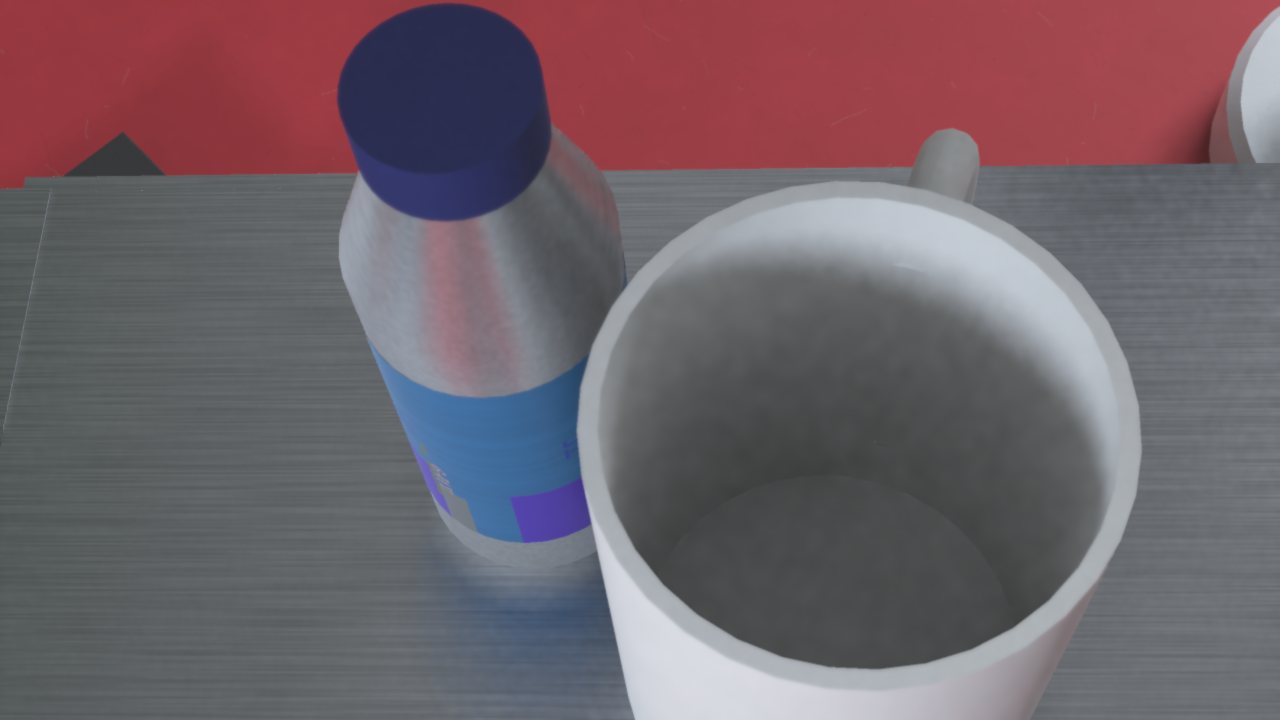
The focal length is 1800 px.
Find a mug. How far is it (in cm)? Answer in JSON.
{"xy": [854, 457], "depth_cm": 36.5}
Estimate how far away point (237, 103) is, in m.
0.701
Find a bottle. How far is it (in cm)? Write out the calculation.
Location: (478, 272)
Edge pixels: (366, 334), (620, 234)
Size in the image = √((620 - 366)² + (334 - 234)²) = 273 px
Actual size ≈ 4.5 cm
Distance from the camera = focal length · actual size / size in the image = 1800 · 4.5 / 273 = 29.7 cm
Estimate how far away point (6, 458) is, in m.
0.391
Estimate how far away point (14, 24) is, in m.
0.725
